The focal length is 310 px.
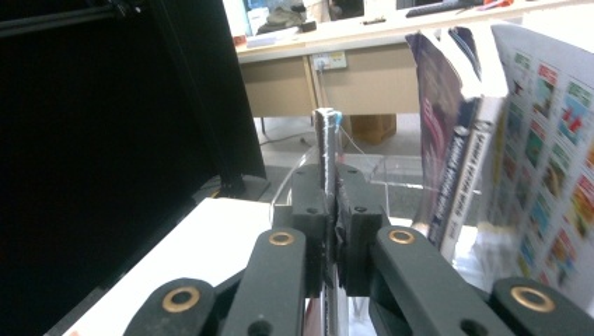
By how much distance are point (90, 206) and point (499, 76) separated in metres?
1.380

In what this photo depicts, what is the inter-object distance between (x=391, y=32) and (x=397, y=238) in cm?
144.8

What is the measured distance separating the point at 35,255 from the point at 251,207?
955mm

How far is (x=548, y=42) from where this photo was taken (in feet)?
0.554

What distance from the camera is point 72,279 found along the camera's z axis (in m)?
1.129

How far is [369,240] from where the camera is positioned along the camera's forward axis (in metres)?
0.077

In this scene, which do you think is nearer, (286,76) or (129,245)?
(129,245)

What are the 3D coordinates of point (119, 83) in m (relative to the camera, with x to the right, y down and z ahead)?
(-0.717, -0.346, 1.225)

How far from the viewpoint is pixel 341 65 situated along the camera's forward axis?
4.960ft

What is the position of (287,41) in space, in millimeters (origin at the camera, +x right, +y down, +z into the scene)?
(-48, -678, 1616)

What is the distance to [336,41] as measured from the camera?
1.445 m

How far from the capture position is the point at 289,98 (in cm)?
175.2

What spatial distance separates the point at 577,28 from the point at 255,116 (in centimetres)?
182.7

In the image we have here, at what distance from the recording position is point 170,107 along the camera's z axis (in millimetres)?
1448

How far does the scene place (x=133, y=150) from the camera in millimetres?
1317

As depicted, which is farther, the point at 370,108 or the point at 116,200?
the point at 370,108

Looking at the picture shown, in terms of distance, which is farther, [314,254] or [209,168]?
[209,168]

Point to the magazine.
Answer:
(325,150)
